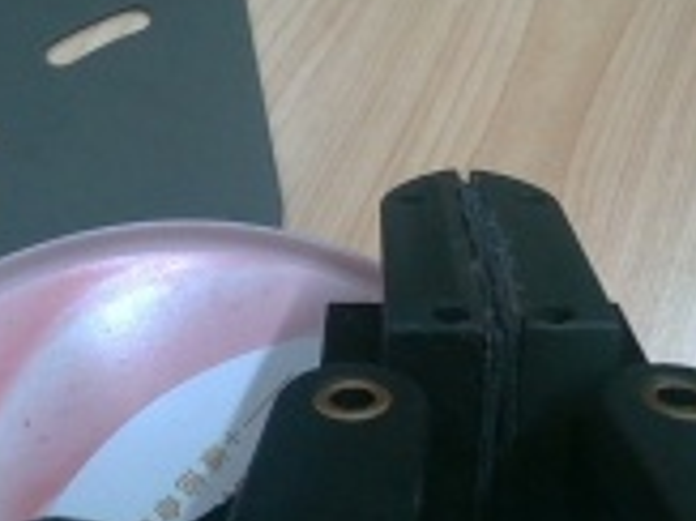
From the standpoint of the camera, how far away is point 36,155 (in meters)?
0.199

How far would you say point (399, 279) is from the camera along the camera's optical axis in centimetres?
8.9

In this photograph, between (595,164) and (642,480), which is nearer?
(642,480)

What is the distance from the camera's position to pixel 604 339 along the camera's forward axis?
8.0 cm

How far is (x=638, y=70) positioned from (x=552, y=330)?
15.7cm

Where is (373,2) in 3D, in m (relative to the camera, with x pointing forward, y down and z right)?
(0.225, -0.063, 0.006)

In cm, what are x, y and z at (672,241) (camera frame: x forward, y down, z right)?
(19.9, -0.4, 7.0)

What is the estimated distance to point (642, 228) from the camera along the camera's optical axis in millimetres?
200

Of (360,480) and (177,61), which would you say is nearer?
(360,480)

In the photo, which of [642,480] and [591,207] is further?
[591,207]

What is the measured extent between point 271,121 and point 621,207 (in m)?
0.080

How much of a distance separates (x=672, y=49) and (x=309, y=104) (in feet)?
0.297

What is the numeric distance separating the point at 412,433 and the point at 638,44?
0.586ft

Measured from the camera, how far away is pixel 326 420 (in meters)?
0.073

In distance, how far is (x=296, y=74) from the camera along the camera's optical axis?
0.213 meters

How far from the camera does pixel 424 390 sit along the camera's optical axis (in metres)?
0.082

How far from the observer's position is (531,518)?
8.5cm

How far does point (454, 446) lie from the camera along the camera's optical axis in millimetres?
83

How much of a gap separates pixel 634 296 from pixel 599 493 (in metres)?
0.124

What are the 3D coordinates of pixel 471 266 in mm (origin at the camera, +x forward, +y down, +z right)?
(92, 1, 12)
